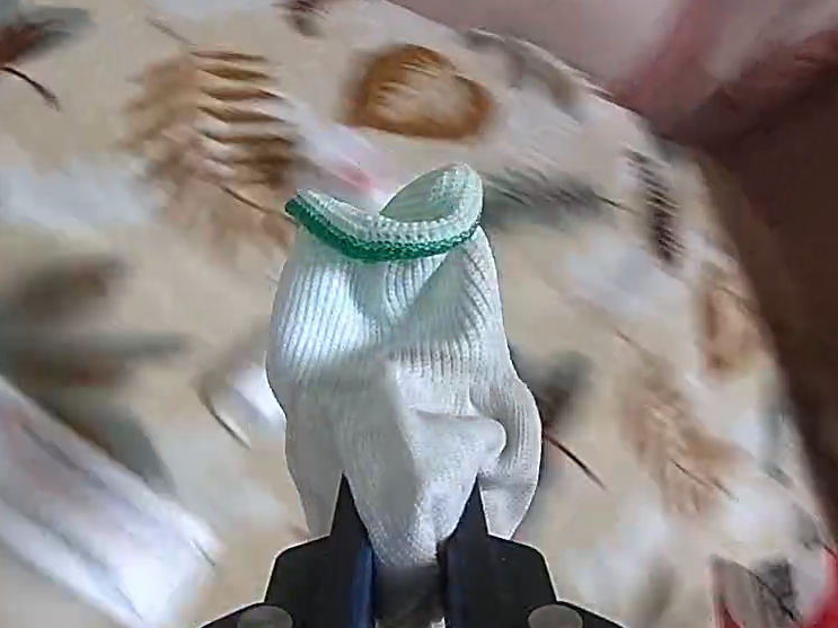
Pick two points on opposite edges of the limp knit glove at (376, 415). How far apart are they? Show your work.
Real size ≈ 4.4 cm
Endpoints: (286, 438), (522, 379)
Size in pixels = √((522 - 286)² + (438 - 379)²) = 243 px
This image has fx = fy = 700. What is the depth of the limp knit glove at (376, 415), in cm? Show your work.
Depth = focal length · real size / size in pixels = 700 · 4.4 / 243 = 12.7 cm
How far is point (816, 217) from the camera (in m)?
0.748
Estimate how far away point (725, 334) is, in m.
0.605
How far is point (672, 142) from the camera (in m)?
0.783
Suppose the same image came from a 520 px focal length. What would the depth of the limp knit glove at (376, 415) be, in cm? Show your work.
Depth = focal length · real size / size in pixels = 520 · 4.4 / 243 = 9.4 cm
